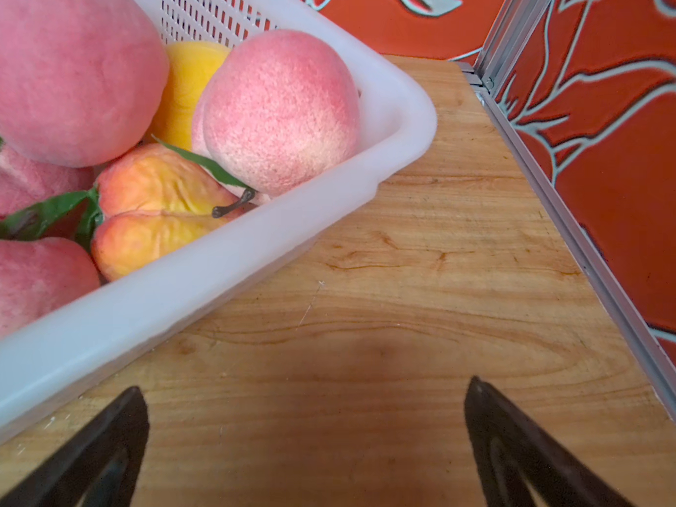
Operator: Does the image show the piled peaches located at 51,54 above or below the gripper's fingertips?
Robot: In the image, the piled peaches located at 51,54 is above the gripper's fingertips.
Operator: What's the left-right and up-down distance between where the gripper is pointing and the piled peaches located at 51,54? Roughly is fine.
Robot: Shift 84 millimeters to the left and 84 millimeters up.
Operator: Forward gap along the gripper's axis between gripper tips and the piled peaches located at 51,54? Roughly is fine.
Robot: Something like 53 millimeters.
